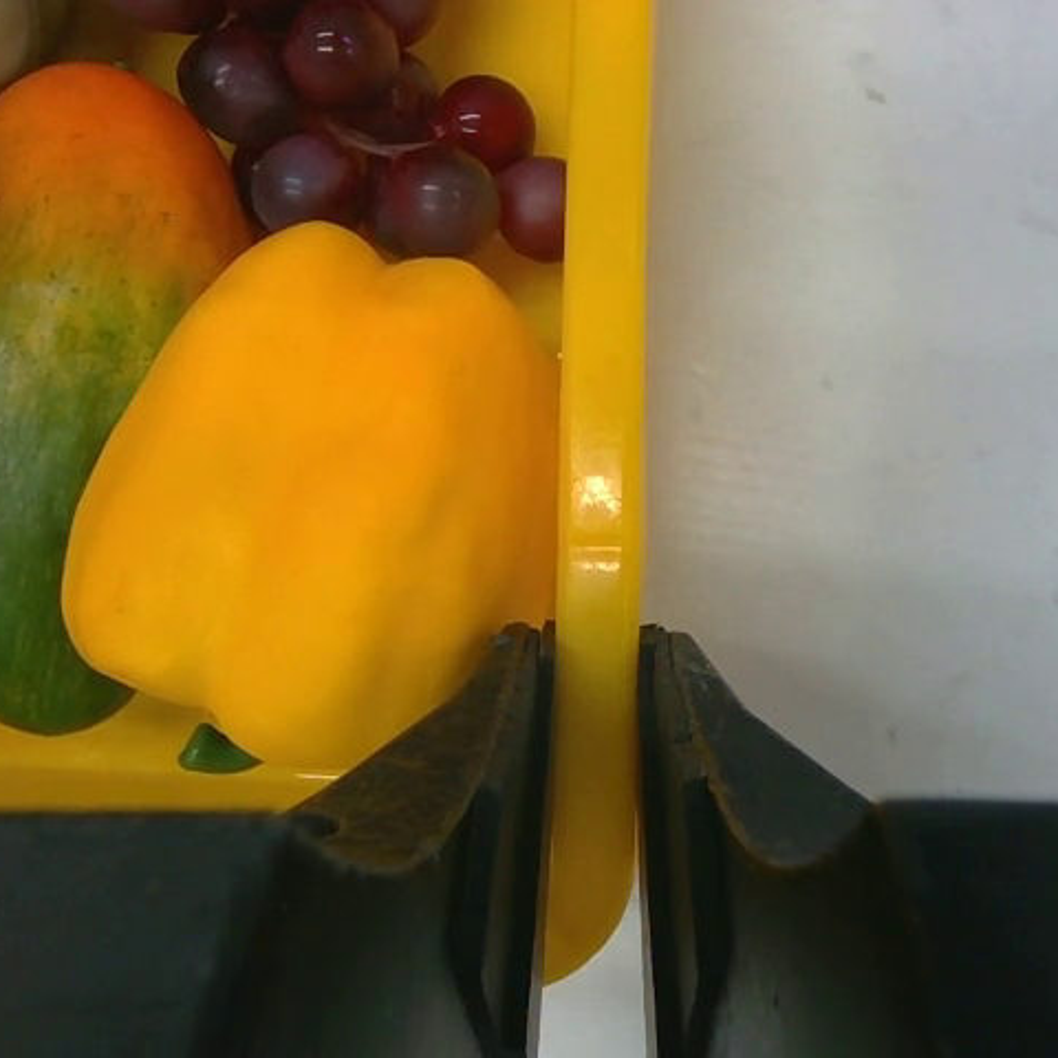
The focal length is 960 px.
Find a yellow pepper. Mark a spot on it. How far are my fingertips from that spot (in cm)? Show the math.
Where the fingertips would meet: at (595, 645), depth ~ 14.9 cm
Yellow pepper: at (318, 486), depth ~ 13.9 cm
Forward = object depth - fingertip depth = 13.9 - 14.9 = -1.0 cm
Right of the fingertips ~ -4.0 cm
Down from the fingertips ~ -2.4 cm
Straight-line distance = sqrt(forward**2 + right**2 + down**2) = sqrt((-1.0)**2 + (-4.0)**2 + (-2.4)**2) = 4.8 cm
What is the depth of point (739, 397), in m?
0.20
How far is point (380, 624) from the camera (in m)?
0.14
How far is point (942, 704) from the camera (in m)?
0.20
